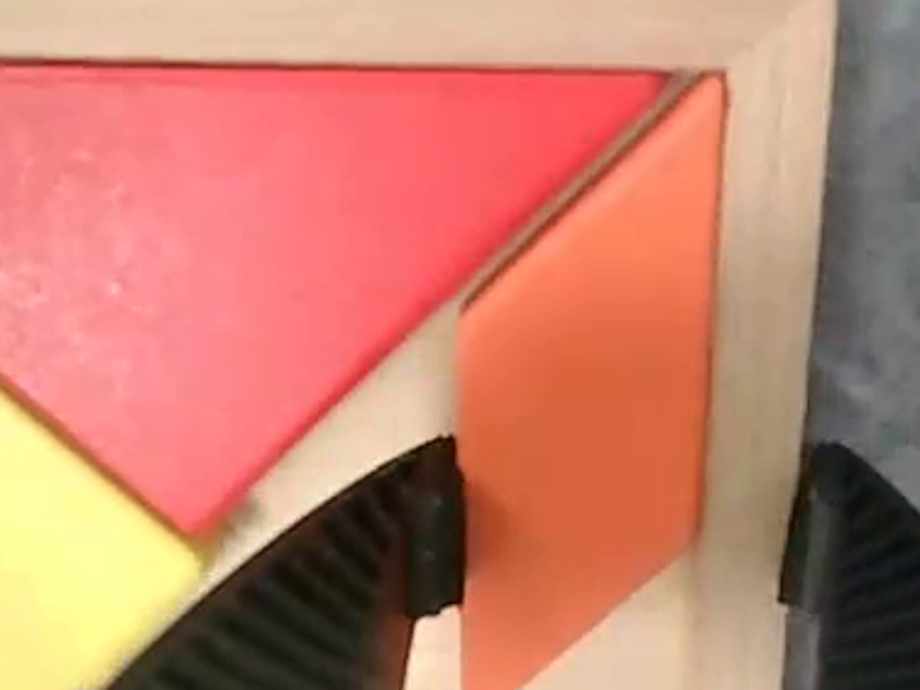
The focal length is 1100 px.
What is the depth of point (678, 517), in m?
0.116
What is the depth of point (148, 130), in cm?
10.4
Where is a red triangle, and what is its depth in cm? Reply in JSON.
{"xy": [187, 243], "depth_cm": 10.7}
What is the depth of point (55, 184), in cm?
10.5
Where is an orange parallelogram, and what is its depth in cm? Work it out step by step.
Location: (590, 373)
Edge pixels: (459, 394), (709, 407)
Span in pixels = √((709 − 459)² + (407 − 394)²) = 250 px
True span ≈ 2.5 cm
Distance = focal length × true span / span in pixels = 1100 × 2.5 / 250 = 11.0 cm
